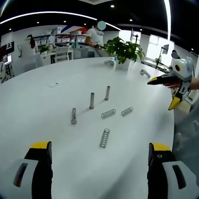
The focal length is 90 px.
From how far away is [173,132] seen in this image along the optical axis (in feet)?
0.717

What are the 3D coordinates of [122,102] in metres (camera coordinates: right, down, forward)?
(0.091, 0.012, 0.344)

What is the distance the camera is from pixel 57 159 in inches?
5.60

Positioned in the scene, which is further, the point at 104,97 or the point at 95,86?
the point at 95,86

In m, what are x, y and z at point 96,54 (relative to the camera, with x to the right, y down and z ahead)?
(-0.061, -0.820, 1.447)

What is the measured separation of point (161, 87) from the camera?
58.8cm

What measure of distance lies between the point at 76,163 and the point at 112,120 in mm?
165

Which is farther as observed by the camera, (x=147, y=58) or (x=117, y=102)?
(x=147, y=58)

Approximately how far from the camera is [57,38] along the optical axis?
4.047 metres

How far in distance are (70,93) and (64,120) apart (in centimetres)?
15.2

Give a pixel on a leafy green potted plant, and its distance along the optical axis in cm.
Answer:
[124, 49], 67.9 cm

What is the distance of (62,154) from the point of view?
0.155 metres

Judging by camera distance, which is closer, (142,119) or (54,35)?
(142,119)

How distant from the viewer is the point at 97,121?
0.826 feet

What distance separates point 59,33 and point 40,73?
5582 mm

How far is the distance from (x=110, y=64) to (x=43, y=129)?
0.921 meters

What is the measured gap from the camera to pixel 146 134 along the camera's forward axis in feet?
0.722

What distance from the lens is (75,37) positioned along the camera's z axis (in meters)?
3.363
